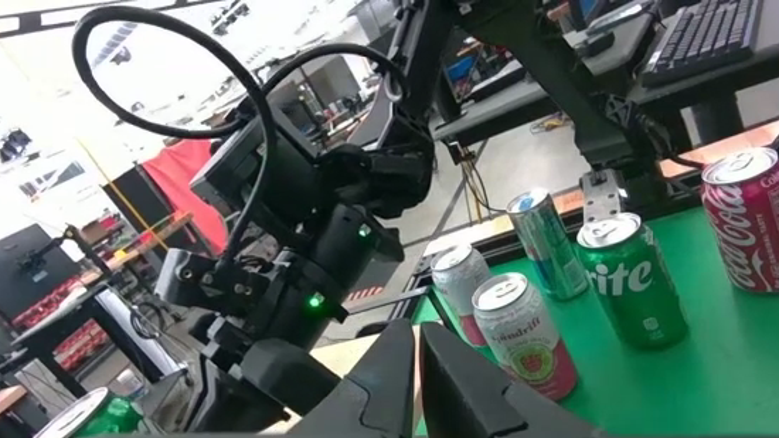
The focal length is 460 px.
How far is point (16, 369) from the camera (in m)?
2.718
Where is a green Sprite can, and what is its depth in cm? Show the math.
Pixel: (619, 248)
Edges: (606, 220), (656, 347)
Span in the image = √((656 − 606)² + (347 − 220)²) = 136 px
Real span ≈ 12.8 cm
Depth = focal length × real span / span in the image = 460 × 12.8 / 136 = 43.3 cm
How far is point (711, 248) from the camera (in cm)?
50.5
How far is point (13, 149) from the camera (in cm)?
449.3
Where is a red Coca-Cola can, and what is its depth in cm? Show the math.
Pixel: (752, 199)
Edges: (739, 151), (776, 292)
Span in the image = √((776 − 739)² + (292 − 151)²) = 146 px
Real span ≈ 13.1 cm
Depth = focal length × real span / span in the image = 460 × 13.1 / 146 = 41.3 cm
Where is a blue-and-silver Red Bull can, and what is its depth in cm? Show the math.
Pixel: (537, 226)
Edges: (524, 193), (570, 298)
Span in the image = √((570 − 524)² + (298 − 193)²) = 115 px
Real span ≈ 14.0 cm
Depth = focal length × real span / span in the image = 460 × 14.0 / 115 = 56.0 cm
